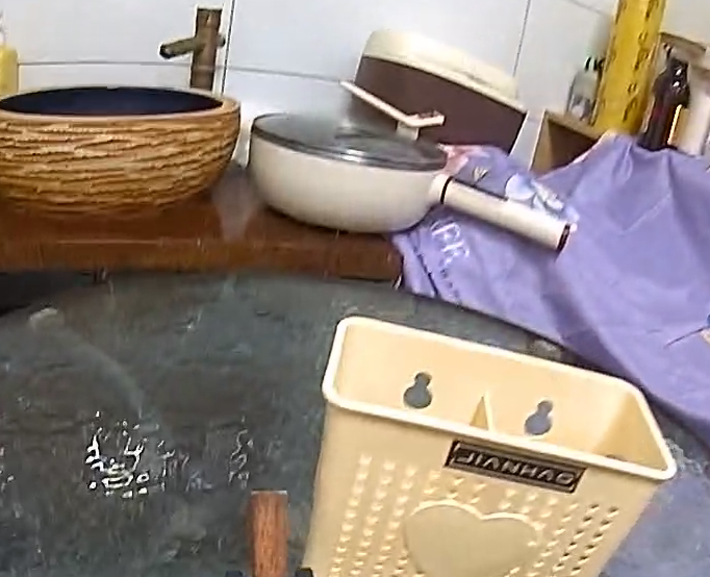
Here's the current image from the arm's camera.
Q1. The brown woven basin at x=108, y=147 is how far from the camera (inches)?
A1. 28.6 inches

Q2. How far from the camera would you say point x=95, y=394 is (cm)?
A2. 45.9 centimeters

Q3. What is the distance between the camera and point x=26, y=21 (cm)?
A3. 98.5 centimeters

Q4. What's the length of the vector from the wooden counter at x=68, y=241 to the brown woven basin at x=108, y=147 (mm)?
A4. 125 millimeters

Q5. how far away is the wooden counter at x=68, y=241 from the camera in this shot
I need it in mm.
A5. 725 millimeters

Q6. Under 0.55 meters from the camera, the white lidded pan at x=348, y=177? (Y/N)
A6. N

